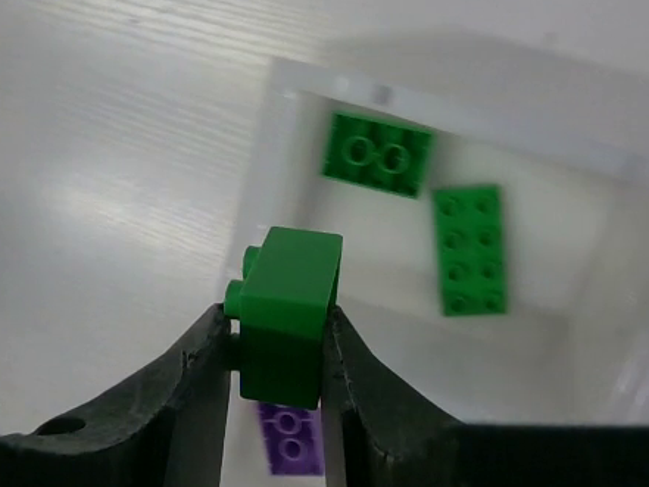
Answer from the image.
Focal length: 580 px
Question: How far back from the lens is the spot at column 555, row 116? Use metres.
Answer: 0.271 m

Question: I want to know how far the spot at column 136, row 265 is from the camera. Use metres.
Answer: 0.328 m

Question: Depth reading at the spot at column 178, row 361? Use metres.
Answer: 0.102 m

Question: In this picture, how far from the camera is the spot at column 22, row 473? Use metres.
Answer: 0.042 m

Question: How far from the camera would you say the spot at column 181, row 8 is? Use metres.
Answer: 0.289 m

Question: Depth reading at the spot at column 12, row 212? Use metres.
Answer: 0.335 m

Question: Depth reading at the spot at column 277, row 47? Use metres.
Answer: 0.286 m

